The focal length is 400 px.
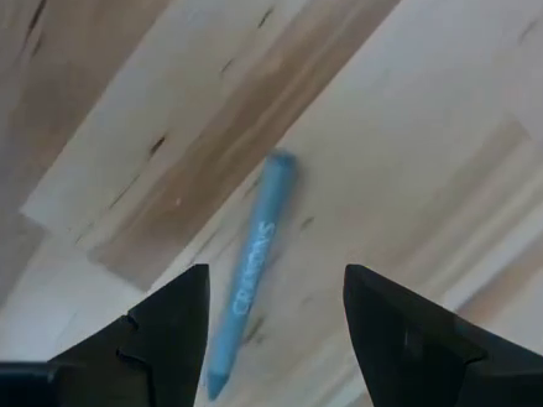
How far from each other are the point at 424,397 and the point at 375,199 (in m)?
0.063

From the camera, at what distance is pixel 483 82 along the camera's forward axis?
0.115 metres

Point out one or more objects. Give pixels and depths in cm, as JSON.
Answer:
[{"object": "blue-grey crayon", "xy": [254, 256], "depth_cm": 12.1}]

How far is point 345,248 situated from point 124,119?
0.246ft

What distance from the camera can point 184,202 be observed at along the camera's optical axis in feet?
0.375

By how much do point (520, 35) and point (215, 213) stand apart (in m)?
0.096

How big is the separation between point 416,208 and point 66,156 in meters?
0.102

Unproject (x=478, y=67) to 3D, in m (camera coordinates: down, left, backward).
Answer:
(-0.037, -0.056, -0.114)

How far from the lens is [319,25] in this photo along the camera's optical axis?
104mm

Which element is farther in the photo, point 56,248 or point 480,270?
point 480,270

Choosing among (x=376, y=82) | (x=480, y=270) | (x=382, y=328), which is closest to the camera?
(x=382, y=328)

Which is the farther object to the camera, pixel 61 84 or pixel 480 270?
pixel 480 270

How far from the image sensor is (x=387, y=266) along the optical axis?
0.130 meters

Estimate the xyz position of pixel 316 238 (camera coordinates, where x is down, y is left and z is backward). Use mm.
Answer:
(11, -13, -124)

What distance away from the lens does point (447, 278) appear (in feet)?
0.443

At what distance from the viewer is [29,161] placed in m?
0.105

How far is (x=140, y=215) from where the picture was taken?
0.114 m

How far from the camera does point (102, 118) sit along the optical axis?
0.341 feet
